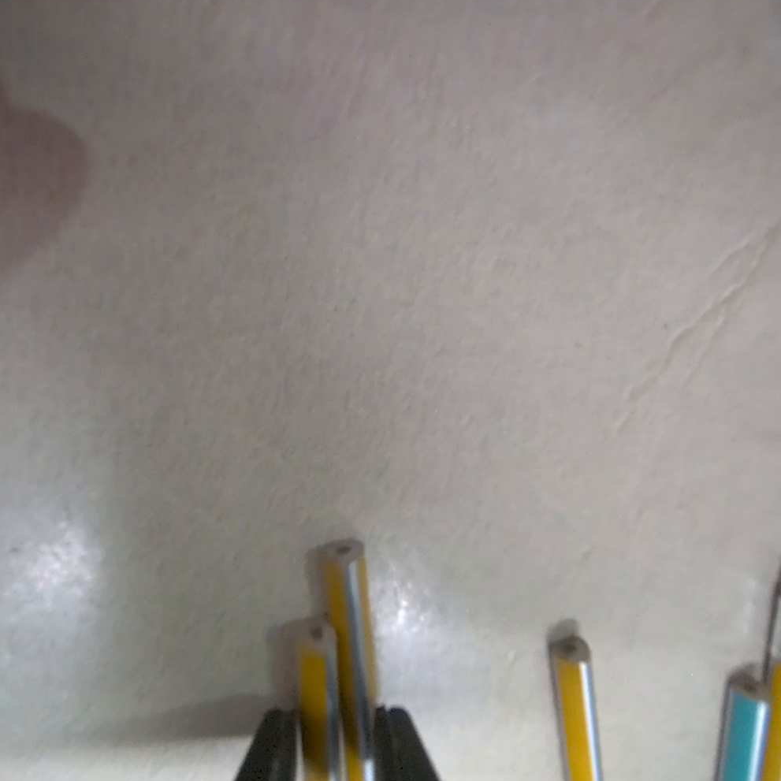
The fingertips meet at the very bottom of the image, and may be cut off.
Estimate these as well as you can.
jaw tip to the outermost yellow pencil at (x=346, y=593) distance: 2.6 cm
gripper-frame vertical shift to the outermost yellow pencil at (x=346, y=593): up: 2.4 cm
